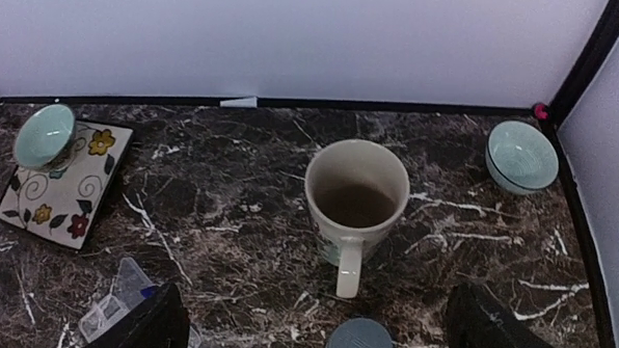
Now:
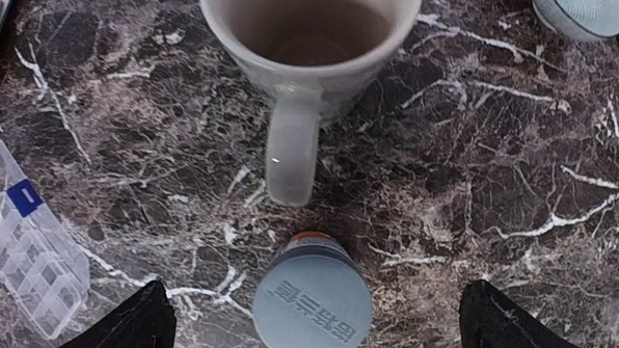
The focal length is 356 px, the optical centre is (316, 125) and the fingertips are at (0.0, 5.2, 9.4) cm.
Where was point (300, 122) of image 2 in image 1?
[353, 253]
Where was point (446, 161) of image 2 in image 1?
[434, 284]
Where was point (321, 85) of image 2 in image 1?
[362, 236]
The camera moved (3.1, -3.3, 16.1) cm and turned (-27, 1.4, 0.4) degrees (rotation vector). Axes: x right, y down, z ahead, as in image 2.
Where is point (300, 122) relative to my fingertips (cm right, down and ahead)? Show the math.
Same point in image 1: (353, 253)
Lens distortion: too large to triangulate
Estimated depth ≈ 13.4 cm
Right of the camera = (x - centre x) * depth / focal length = (300 - 316) * 13.4 / 356 = -0.6 cm
Down from the camera = (y - centre y) * depth / focal length = (122 - 125) * 13.4 / 356 = -0.1 cm
Offset = (right, down, depth) - fingertips = (-0.6, -0.1, 13.4) - (0.0, 5.2, 9.4) = (-0.6, -5.3, 4.0) cm
Between the fingers? no
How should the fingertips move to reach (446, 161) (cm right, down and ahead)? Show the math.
Same point in image 1: (434, 284)
Lens distortion: too large to triangulate
Estimated depth ≈ 25.8 cm
Right of the camera ≈ 9.9 cm
Down from the camera ≈ 2.7 cm
Offset = (right, down, depth) - fingertips = (9.9, 2.7, 25.8) - (0.0, 5.2, 9.4) = (9.9, -2.5, 16.4) cm
Between the fingers? no
